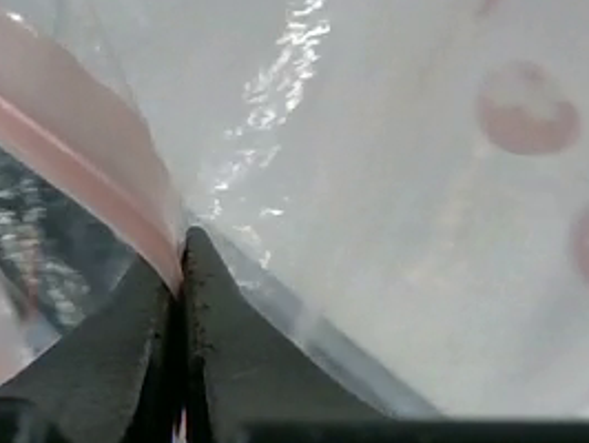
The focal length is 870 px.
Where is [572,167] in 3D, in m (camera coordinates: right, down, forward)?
(0.102, -0.021, 0.336)

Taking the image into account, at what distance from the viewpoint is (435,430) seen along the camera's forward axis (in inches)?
1.69

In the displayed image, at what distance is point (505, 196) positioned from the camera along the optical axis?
34.9cm

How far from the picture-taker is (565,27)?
335 mm

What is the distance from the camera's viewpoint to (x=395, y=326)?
0.373 m

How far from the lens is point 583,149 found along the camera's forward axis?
33.3 cm

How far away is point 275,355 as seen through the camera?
0.094m

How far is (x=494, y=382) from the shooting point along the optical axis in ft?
1.156

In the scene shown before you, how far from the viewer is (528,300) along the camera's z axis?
34.6cm

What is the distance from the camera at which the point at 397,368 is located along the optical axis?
1.227 ft

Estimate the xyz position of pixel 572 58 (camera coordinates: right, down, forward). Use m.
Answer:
(0.102, -0.062, 0.334)
